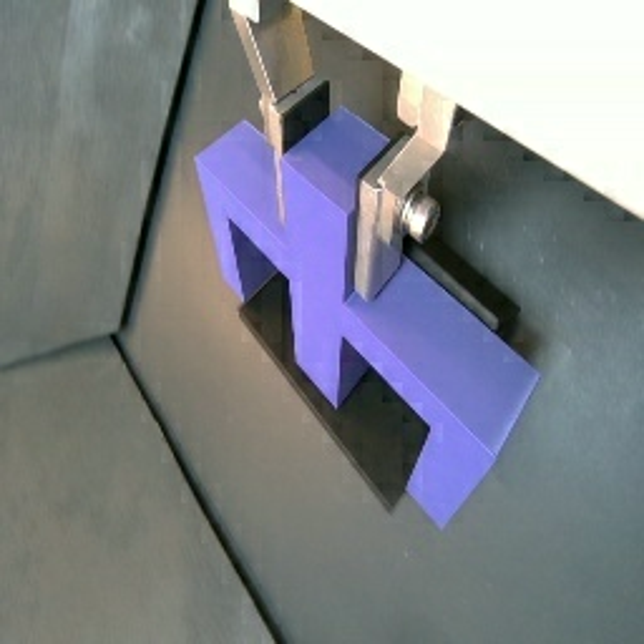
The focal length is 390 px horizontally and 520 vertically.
Determine whether the spot at (134, 277) is located at a distance greater than 7 inches from the camera.
A. Yes B. No

A

The spot at (378, 615) to the spot at (539, 355), how far?
A. 9.5 inches B. 5.8 inches

B

Seen from the camera, which is farther off, the spot at (169, 393) or the spot at (353, 207)?
A. the spot at (169, 393) B. the spot at (353, 207)

A

Camera-to-spot at (242, 544) range?
A. 11.9 inches B. 7.2 inches C. 19.7 inches

A

Camera distance of the spot at (539, 355)?
A. 4.3 inches B. 11.0 inches C. 17.4 inches D. 6.9 inches

D

How much is the distance from the spot at (353, 207) to the spot at (242, 544)?
A. 18.0 inches B. 9.7 inches

B

camera to the spot at (368, 162) distance pls
A. 2.4 inches B. 1.1 inches C. 11.2 inches D. 5.2 inches

D

